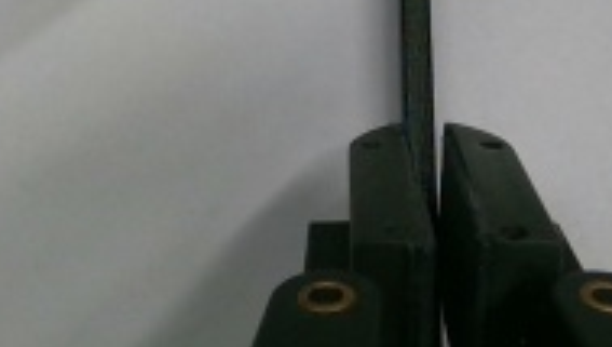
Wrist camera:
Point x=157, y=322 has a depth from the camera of 11.2 cm.
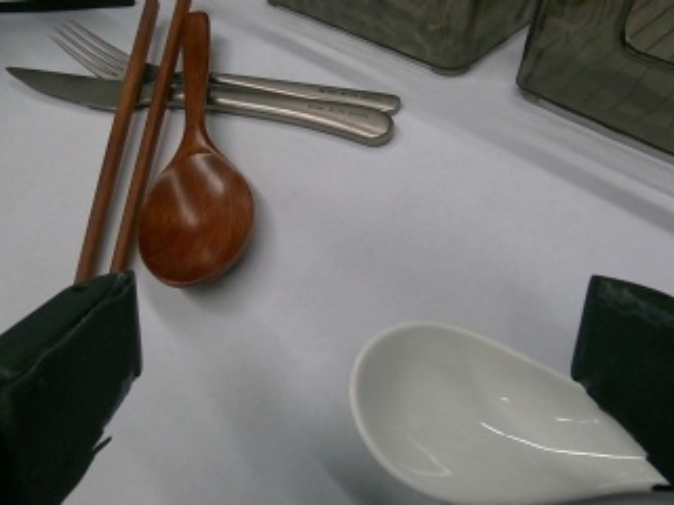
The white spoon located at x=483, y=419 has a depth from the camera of 11.5 cm.
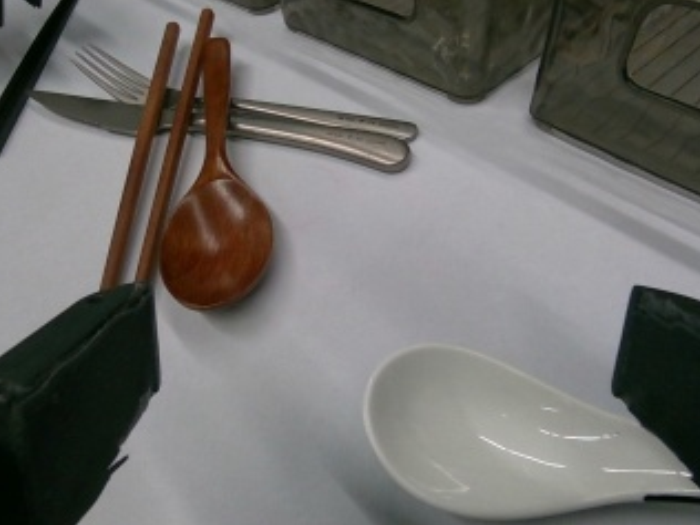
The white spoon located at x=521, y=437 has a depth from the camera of 12.5 cm.
